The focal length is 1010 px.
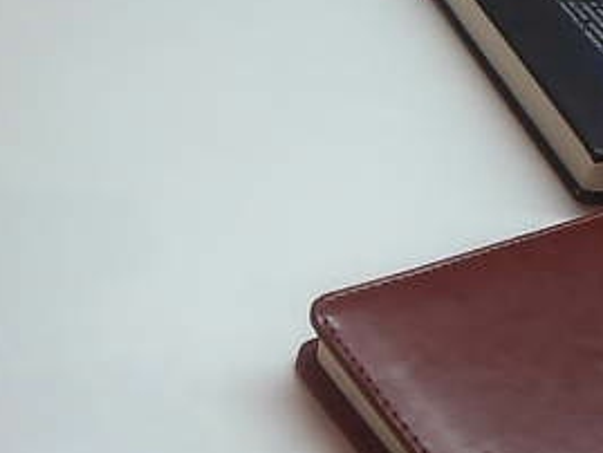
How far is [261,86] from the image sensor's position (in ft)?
1.348

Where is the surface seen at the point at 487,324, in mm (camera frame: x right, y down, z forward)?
(53, 28, 291)

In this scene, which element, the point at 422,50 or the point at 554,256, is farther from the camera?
the point at 422,50

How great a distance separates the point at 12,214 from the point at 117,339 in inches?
2.42

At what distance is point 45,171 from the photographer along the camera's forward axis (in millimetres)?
343

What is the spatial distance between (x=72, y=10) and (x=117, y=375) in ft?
0.661

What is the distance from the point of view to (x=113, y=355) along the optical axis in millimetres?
286

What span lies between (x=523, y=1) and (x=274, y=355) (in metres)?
0.253

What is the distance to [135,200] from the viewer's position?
1.114ft

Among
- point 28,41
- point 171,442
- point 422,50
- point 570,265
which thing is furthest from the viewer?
point 422,50

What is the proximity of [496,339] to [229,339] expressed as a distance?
7.7cm

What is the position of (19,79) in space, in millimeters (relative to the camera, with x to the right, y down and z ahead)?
(-104, -55, 382)

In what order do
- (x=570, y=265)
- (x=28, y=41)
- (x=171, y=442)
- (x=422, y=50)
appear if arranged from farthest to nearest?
(x=422, y=50) → (x=28, y=41) → (x=570, y=265) → (x=171, y=442)

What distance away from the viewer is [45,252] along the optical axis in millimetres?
314

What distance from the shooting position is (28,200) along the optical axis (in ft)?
1.081

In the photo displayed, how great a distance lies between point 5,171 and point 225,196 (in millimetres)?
72

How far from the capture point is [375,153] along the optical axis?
389 millimetres

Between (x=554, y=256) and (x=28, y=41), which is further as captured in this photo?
(x=28, y=41)

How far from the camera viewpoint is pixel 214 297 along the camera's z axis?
311 millimetres

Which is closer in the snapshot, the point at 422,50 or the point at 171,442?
the point at 171,442

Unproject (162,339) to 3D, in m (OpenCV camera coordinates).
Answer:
(-0.039, 0.032, 0.294)

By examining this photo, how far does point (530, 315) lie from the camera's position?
298 millimetres

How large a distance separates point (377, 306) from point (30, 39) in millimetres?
198
